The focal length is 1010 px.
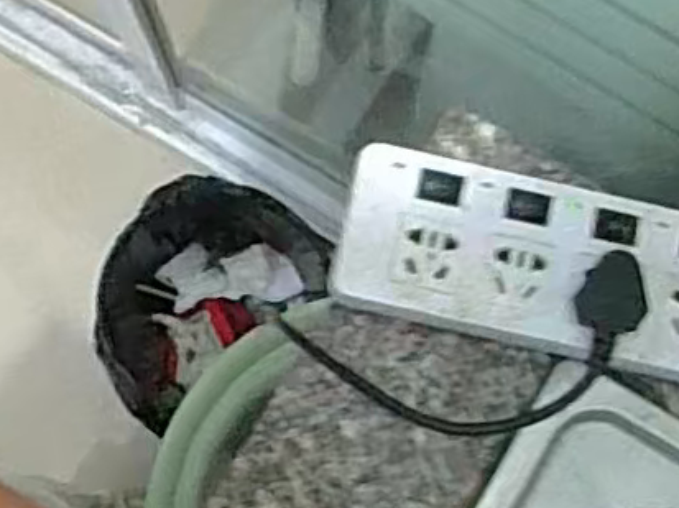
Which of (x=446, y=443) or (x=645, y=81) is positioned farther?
(x=645, y=81)

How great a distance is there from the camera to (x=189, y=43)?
4.287 feet

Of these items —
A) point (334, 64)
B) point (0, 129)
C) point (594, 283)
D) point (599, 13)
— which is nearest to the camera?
point (594, 283)

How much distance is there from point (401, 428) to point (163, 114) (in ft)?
2.83

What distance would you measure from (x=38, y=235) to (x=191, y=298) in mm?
305

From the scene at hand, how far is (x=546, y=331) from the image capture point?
0.46m

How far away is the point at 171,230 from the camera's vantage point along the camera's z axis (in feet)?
3.52

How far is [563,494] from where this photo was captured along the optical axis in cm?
48.5

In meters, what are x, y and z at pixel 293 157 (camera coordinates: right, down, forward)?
(-0.057, -0.119, 1.254)

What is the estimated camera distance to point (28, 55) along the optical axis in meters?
1.27

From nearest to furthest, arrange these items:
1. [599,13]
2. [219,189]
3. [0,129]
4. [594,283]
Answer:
[594,283] < [599,13] < [219,189] < [0,129]

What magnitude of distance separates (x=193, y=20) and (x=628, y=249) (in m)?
0.94

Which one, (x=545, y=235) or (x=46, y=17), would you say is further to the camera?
(x=46, y=17)

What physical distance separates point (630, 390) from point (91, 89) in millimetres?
956

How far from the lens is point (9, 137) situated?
4.432ft

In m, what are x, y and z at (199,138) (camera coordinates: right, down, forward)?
(-0.173, -0.142, 1.266)

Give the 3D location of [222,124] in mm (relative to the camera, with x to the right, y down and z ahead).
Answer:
(-144, -160, 1262)

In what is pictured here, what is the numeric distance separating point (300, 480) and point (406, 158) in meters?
0.16

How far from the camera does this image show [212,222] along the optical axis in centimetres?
108.7

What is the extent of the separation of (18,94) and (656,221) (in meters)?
1.05

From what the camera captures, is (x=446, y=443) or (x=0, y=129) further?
(x=0, y=129)

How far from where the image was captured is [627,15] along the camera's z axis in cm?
54.8

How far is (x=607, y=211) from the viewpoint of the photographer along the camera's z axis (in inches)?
18.61
